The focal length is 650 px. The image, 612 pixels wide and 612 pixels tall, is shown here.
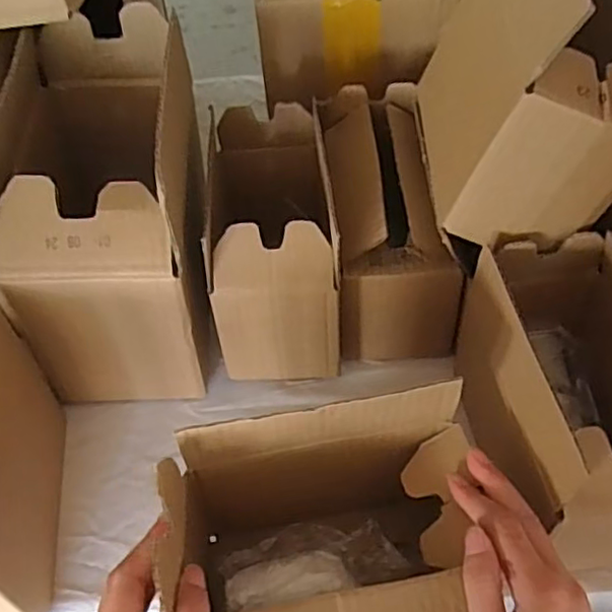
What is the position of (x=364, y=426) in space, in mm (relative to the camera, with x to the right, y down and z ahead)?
(35, 73, 390)

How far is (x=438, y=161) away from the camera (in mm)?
488

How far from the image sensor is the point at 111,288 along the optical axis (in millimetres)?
451

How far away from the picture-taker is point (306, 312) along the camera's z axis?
49.2 centimetres

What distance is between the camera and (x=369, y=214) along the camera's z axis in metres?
0.50

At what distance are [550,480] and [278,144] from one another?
366 millimetres

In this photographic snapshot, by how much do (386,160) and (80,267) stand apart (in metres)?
0.25

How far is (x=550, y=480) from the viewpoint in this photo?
37.0 cm

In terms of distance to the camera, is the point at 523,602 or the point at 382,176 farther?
the point at 382,176

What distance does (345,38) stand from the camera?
610 millimetres

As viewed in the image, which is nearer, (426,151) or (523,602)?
(523,602)

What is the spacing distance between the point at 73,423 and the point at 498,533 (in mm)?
367

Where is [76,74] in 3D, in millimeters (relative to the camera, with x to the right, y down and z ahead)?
(-199, -200, 577)

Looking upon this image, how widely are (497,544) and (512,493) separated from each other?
0.114 feet

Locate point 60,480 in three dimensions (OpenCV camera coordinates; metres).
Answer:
(-0.199, 0.141, 0.516)

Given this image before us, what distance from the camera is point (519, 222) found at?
0.44 metres

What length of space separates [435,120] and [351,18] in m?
0.15

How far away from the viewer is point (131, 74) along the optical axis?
1.918 ft

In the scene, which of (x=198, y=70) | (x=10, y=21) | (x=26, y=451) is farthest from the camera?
(x=198, y=70)

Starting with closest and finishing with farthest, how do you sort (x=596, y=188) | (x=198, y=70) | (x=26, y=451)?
(x=596, y=188) → (x=26, y=451) → (x=198, y=70)

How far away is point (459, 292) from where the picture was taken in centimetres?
50.7

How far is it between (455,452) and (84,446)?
0.31 metres

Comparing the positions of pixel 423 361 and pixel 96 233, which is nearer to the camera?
pixel 96 233
